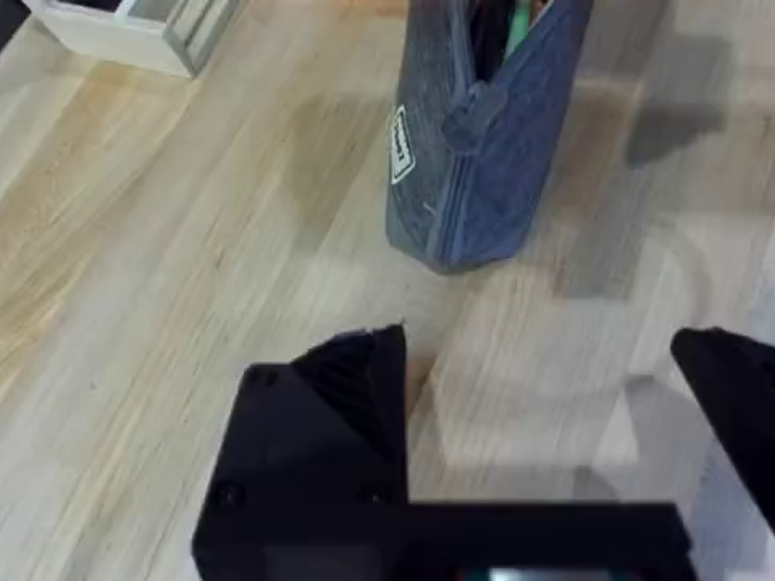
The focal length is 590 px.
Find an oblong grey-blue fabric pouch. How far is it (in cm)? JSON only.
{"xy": [473, 128], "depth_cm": 25.2}
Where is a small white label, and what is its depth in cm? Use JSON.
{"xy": [402, 158], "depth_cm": 30.3}
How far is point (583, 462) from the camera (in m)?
0.282
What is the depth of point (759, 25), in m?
0.351
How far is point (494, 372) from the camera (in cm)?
30.4
